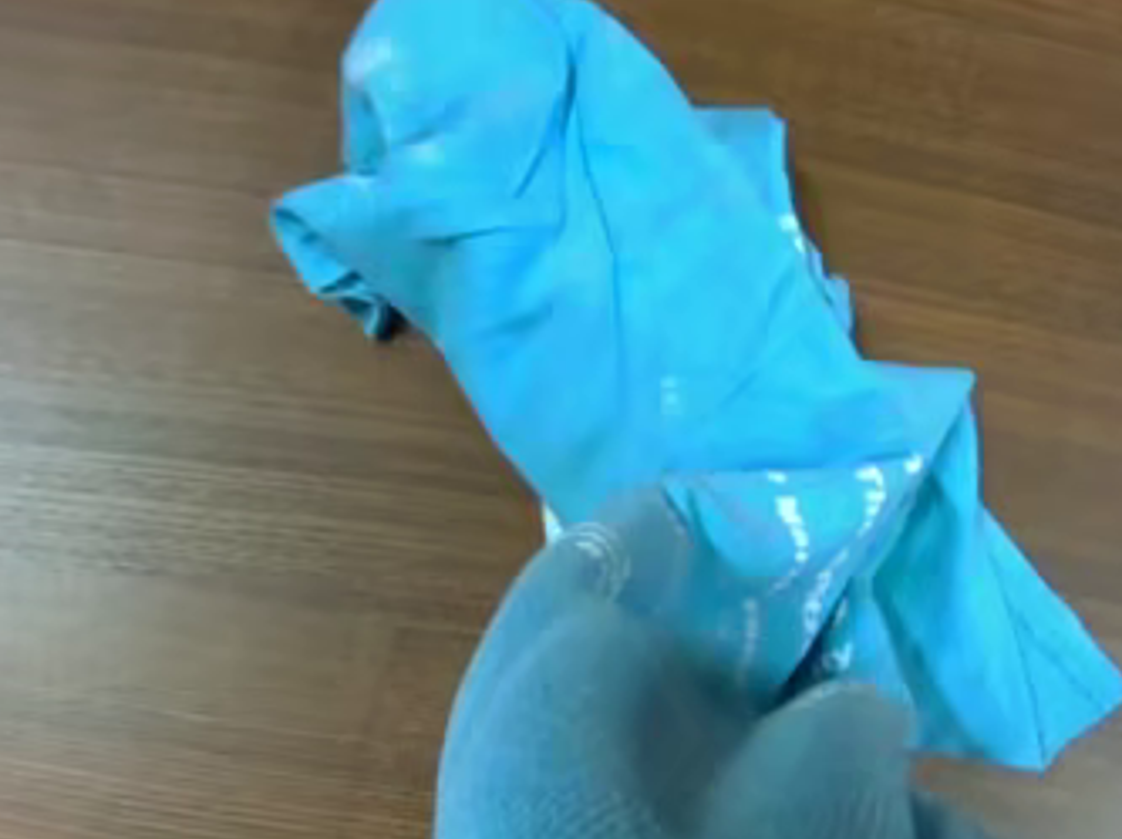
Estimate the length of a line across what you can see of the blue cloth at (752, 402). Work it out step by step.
Real size ≈ 32.6 cm
Edges: (362, 30), (1091, 726)
Size in pixels = √((1091 - 362)² + (726 - 30)²) = 1008 px
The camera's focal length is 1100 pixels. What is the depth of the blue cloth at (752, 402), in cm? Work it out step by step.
Depth = focal length × real size / size in pixels = 1100 × 32.6 / 1008 = 35.6 cm
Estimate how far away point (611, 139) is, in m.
0.337
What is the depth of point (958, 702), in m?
0.359
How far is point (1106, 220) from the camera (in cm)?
39.3
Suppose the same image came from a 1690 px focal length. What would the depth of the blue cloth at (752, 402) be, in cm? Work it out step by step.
Depth = focal length × real size / size in pixels = 1690 × 32.6 / 1008 = 54.7 cm
